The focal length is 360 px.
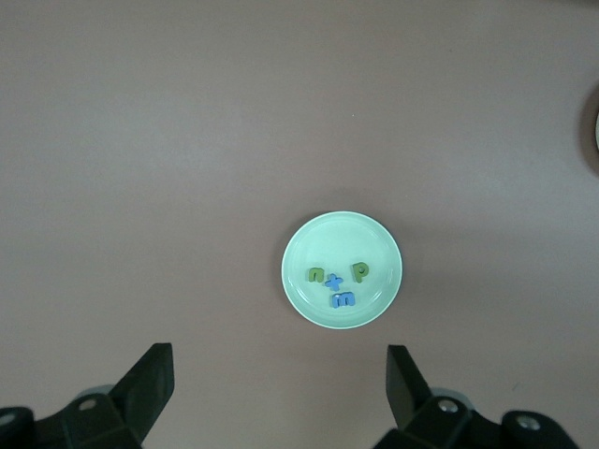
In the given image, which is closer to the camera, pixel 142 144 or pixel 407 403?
pixel 407 403

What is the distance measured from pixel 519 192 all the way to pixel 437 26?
0.307 metres

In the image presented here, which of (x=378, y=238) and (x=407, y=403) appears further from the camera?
(x=378, y=238)

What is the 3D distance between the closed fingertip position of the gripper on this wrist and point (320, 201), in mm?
462

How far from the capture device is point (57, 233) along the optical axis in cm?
60.9

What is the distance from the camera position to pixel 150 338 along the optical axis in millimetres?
635

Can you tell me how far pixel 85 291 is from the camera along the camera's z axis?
24.51 inches

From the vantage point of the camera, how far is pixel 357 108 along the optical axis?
0.593 m

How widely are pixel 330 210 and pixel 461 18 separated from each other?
1.225ft

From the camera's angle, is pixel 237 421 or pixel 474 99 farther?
pixel 237 421

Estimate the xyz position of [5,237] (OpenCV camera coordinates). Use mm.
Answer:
(-503, 15, 608)

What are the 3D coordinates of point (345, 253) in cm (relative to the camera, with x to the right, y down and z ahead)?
(7.4, 4.2, 61.9)

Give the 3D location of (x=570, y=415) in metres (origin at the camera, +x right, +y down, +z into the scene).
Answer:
(0.495, 0.347, 0.666)

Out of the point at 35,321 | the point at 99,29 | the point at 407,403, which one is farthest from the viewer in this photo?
the point at 35,321

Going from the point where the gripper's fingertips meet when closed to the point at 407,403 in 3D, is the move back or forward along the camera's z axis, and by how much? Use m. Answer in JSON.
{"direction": "back", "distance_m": 0.046}

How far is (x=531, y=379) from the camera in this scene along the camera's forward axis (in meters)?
0.657

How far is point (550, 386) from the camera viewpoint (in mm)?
659

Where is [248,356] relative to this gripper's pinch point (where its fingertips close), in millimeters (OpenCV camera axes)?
(-86, 166, 479)

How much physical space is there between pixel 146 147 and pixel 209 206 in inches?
5.50

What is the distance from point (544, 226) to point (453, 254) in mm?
165

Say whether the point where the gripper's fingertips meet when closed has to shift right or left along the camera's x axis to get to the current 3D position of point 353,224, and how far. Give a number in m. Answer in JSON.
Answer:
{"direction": "right", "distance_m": 0.096}

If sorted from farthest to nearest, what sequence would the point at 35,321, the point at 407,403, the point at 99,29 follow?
the point at 35,321
the point at 99,29
the point at 407,403

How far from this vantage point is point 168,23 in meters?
0.571

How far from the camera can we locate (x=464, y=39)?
1.913 ft

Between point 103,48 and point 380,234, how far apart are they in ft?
1.766

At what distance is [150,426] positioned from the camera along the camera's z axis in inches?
5.00

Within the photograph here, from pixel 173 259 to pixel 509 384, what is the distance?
0.644m
